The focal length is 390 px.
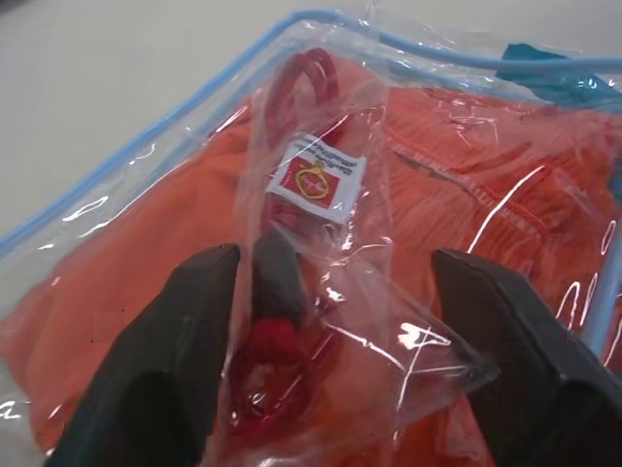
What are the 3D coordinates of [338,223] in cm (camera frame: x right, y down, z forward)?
(0.8, -0.3, 11.1)

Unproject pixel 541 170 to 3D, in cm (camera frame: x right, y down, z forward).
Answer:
(7.4, -2.1, 12.3)

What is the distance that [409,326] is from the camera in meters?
0.089

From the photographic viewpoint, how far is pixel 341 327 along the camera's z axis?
0.303ft

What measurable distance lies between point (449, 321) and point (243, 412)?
0.050 m

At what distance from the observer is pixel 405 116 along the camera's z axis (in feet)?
0.479

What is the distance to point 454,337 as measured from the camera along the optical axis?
8.0cm

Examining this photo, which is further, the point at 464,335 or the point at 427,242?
the point at 427,242

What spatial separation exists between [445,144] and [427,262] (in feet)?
0.167

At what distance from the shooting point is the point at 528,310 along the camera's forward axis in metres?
0.067

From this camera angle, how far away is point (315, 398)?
0.086 meters

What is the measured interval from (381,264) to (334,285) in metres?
0.016

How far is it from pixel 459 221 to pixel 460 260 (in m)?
0.037

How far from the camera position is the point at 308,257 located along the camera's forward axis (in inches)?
4.14

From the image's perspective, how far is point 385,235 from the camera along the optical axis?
0.114 m

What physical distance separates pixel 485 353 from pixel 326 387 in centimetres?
3.5

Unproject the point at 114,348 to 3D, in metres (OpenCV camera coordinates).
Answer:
(-0.033, 0.019, 0.063)

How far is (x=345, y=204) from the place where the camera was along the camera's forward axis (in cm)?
11.5

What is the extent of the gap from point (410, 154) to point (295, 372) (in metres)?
0.085
